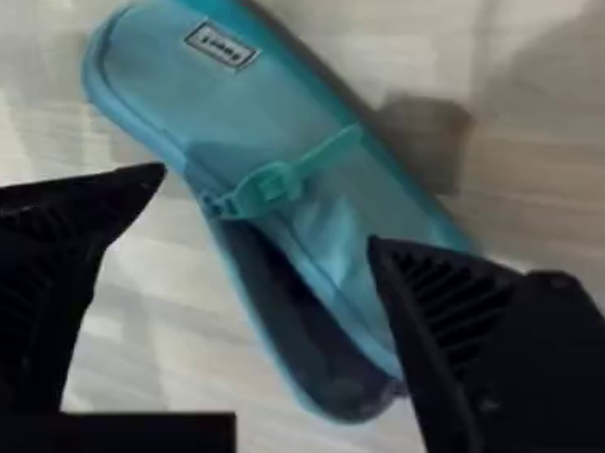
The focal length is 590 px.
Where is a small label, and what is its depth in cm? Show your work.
Position in the image: (206, 39)
Endpoints: (193, 30), (250, 64)
Apparent size = sqrt((250 - 193)^2 + (64 - 30)^2) = 66 px
True size: about 3.3 cm
Depth = focal length * true size / apparent size = 590 * 3.3 / 66 = 29.5 cm
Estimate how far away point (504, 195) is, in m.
0.275
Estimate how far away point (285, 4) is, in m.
0.301
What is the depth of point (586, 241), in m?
0.264
